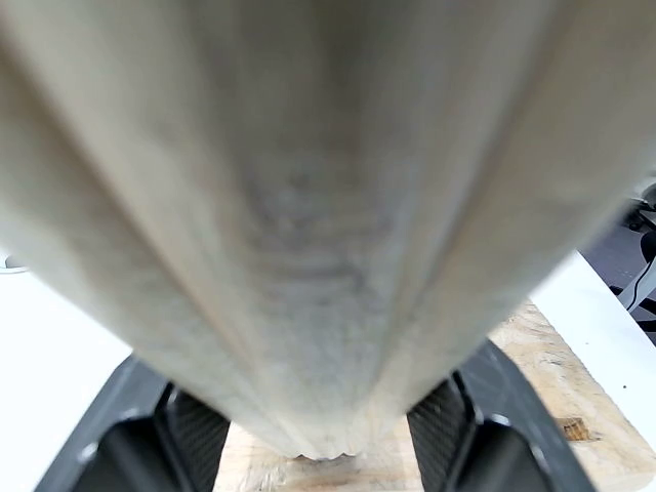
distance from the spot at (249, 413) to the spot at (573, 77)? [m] 0.077 metres.
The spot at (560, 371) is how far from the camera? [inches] 6.9 inches.
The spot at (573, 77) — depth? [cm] 3.3 centimetres.
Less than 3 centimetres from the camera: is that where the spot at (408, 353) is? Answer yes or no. No.
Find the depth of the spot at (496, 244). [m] 0.042 metres.
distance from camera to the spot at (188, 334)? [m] 0.052 metres.
